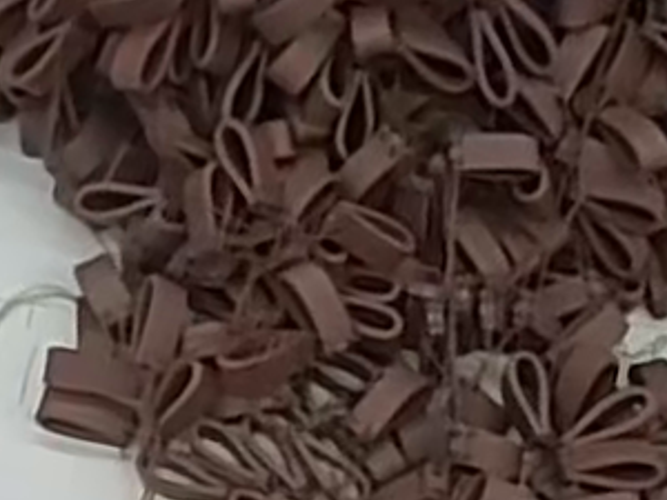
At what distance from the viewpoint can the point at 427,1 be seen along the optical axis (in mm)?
356

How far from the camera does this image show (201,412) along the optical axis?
346mm

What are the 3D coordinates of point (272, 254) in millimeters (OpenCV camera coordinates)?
(-15, 1, 348)

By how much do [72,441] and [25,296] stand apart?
1.68 inches

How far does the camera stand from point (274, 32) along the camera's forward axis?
0.35 meters

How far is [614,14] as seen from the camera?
38.4 cm

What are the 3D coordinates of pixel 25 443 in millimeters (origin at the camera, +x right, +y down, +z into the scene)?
(-75, 47, 350)

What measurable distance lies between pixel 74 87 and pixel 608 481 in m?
0.17

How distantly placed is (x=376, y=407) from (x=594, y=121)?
0.305ft

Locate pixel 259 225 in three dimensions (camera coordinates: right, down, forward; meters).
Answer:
(-0.018, -0.006, 0.348)

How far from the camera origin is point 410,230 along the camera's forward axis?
0.36 meters

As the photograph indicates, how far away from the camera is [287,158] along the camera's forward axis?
1.175 ft

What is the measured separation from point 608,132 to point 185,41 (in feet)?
0.35

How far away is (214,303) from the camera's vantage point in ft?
1.17

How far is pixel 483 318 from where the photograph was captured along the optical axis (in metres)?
0.35

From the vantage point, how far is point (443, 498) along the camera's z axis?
12.65 inches

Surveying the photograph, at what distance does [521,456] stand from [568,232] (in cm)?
6.1

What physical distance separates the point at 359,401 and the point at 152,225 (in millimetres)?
65
